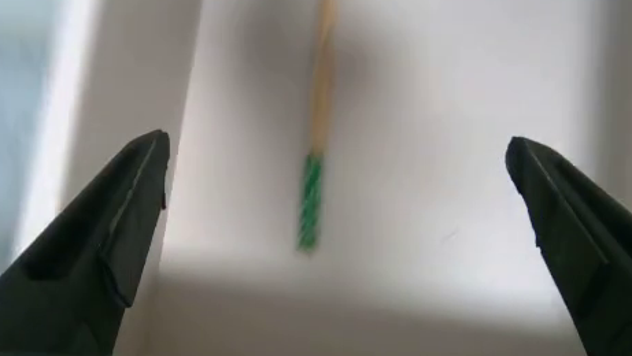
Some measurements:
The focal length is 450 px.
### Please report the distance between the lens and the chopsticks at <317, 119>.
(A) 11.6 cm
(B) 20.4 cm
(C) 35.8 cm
C

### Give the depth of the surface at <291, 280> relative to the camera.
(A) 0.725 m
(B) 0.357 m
B

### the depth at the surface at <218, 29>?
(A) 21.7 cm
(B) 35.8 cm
B

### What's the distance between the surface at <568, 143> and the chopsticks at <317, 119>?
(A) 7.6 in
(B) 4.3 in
A

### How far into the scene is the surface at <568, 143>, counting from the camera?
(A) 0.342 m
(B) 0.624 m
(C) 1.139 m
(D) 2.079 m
A

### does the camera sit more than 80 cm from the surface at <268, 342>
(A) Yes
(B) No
B

